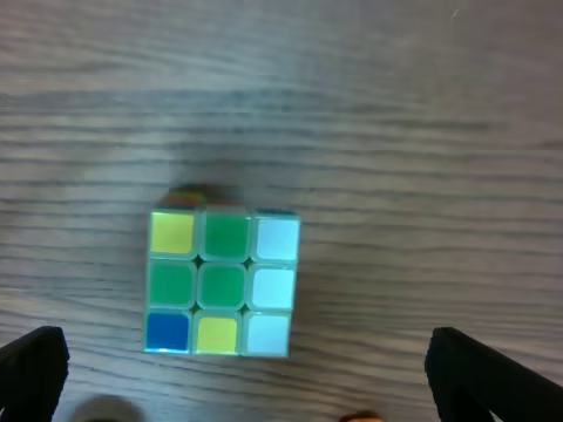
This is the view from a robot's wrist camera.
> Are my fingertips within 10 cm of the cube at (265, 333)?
Yes.
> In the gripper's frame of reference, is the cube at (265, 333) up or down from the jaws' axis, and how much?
3.4 cm down.
